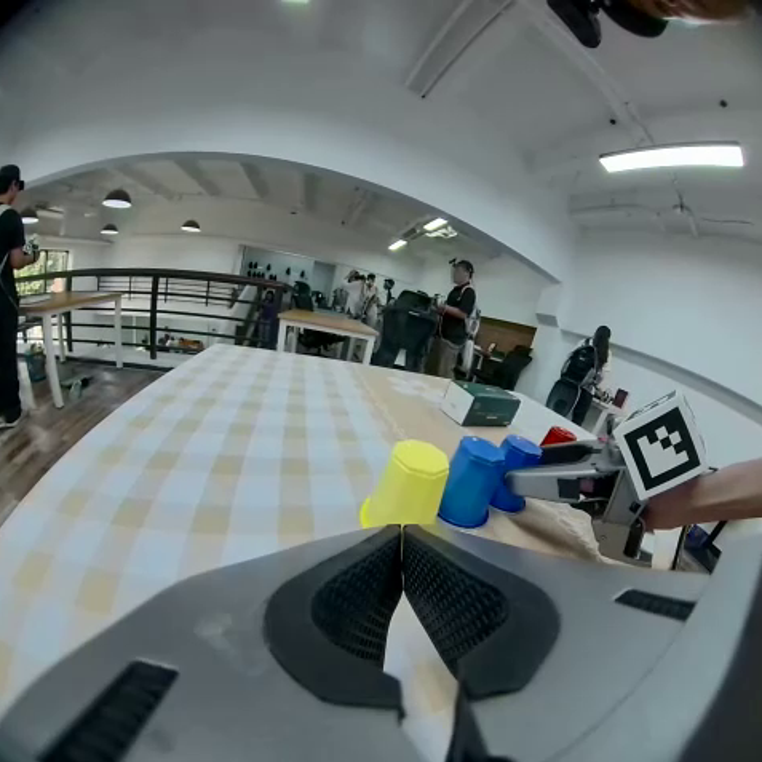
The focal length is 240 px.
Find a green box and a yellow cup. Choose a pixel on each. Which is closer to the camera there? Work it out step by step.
Green box: at (472, 404), depth ~ 45.5 cm
Yellow cup: at (408, 496), depth ~ 17.3 cm
Comparison: 17.3 < 45.5
Closer to the camera: yellow cup
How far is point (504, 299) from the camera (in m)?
3.849
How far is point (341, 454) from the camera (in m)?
0.290
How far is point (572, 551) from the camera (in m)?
0.214
